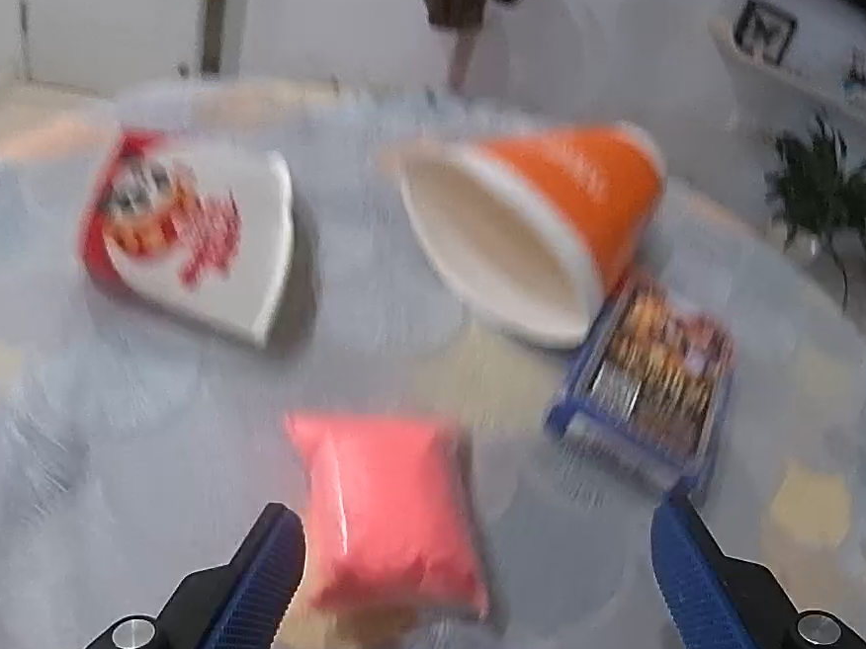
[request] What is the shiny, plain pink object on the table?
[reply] It is a small, puffy packet.
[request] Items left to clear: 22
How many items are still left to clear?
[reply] 22 items
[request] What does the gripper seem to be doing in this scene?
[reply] It seems to be reaching over a table to pick up or clear away items of packaging.
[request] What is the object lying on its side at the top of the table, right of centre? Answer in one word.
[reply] Cup
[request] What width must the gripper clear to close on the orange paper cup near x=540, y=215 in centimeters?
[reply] 9.0
